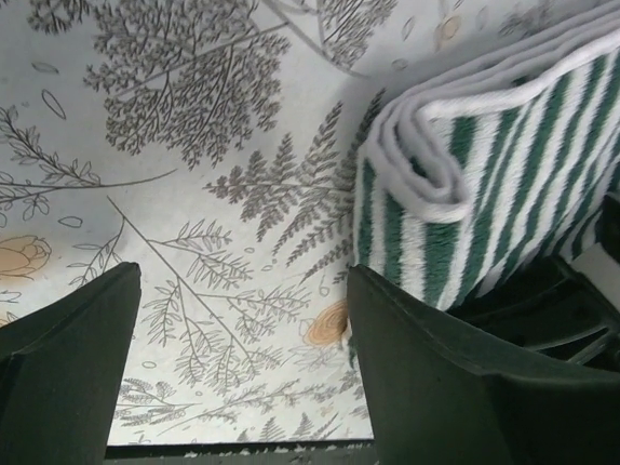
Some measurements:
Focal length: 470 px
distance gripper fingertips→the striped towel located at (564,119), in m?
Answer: 0.142
